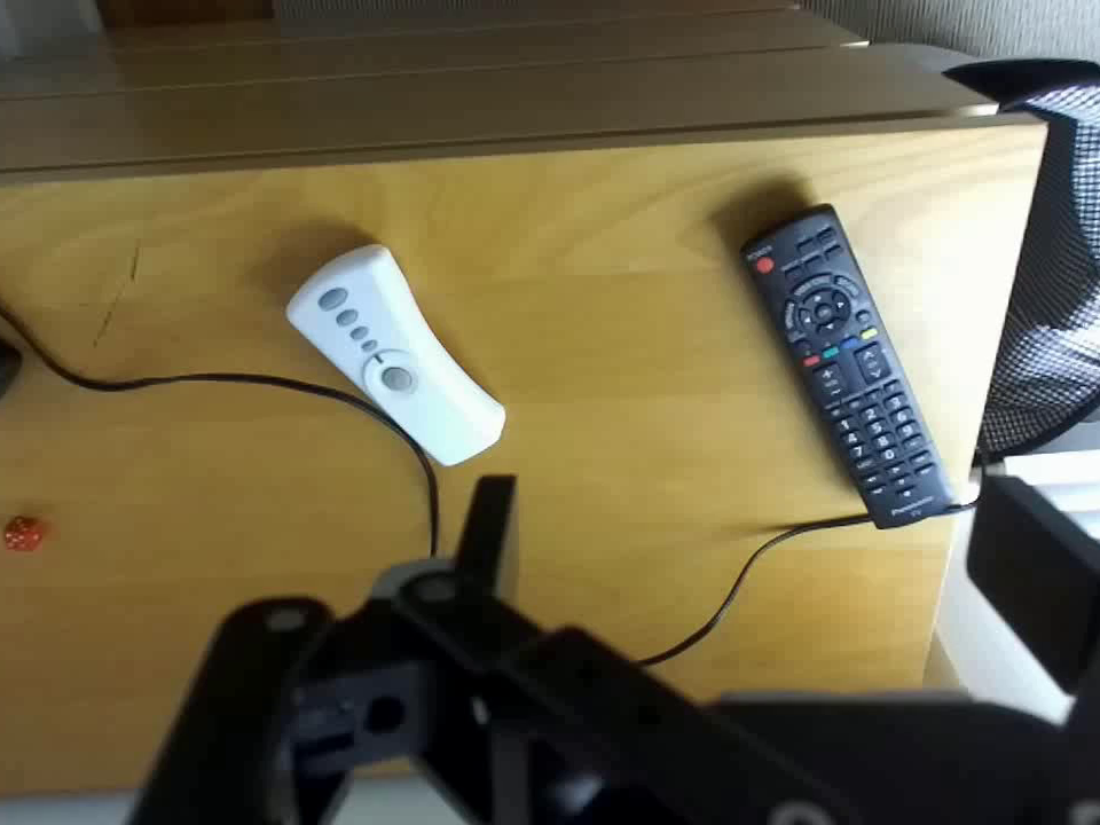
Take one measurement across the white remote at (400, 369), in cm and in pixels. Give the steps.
Physical span: about 12.8 cm
Endpoints: (325, 266), (466, 460)
Span in pixels = sqrt((466 - 325)^2 + (460 - 266)^2) = 240 px
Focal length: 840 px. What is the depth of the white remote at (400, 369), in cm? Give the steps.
Distance from the camera = focal length * physical span / span in pixels = 840 * 12.8 / 240 = 44.8 cm
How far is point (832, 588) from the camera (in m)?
0.56
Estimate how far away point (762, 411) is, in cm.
48.9
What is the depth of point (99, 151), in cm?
47.0
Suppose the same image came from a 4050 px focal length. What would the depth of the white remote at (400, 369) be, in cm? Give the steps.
Distance from the camera = focal length * physical span / span in pixels = 4050 * 12.8 / 240 = 216.0 cm
